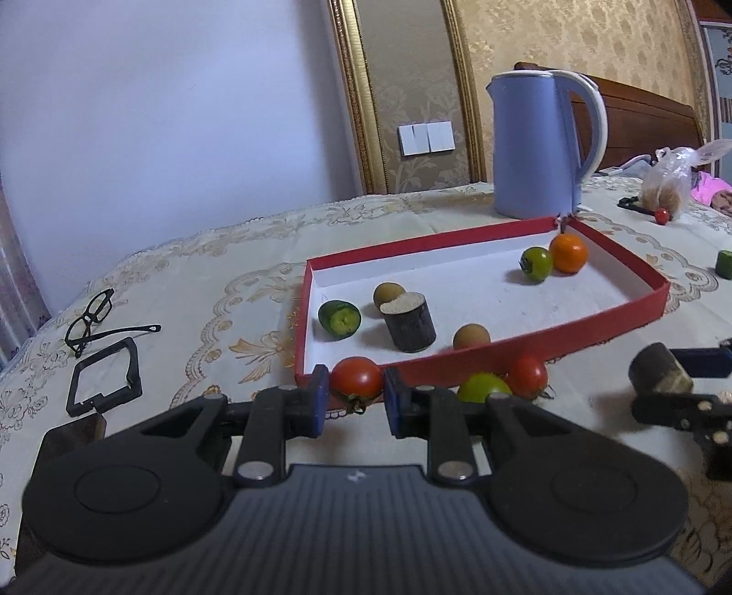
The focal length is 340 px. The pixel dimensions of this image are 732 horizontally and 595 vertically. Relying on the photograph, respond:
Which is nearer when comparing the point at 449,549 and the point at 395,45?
the point at 449,549

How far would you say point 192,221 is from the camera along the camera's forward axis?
931 mm

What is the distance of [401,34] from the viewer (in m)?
0.778

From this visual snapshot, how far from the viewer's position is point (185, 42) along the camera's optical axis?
706mm

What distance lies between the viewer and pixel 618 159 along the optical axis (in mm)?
1050

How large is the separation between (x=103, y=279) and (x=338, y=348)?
0.610 m

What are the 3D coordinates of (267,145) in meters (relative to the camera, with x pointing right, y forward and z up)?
(-0.259, 0.906, 0.417)

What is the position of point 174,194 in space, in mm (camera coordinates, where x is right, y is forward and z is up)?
(-543, 884, 282)

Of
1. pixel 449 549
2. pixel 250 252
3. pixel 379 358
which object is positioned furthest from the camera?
pixel 250 252

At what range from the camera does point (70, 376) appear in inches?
11.11

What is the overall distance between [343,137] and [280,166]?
0.208 m

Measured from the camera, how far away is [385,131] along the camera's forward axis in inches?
34.88

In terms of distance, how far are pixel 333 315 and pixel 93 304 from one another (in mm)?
422

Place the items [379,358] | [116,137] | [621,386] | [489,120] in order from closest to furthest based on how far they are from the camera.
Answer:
[621,386] → [379,358] → [116,137] → [489,120]

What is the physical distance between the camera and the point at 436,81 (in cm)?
85.8

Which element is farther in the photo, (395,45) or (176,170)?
(176,170)

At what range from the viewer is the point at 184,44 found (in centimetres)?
70.8

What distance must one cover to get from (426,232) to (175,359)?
0.360 metres

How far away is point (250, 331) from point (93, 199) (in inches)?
36.55

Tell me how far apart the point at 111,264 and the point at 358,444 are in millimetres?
1081

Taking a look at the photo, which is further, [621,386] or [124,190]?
[124,190]

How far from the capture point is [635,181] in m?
0.614

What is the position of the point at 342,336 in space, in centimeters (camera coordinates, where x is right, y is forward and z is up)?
(-1.1, 28.0, -3.8)
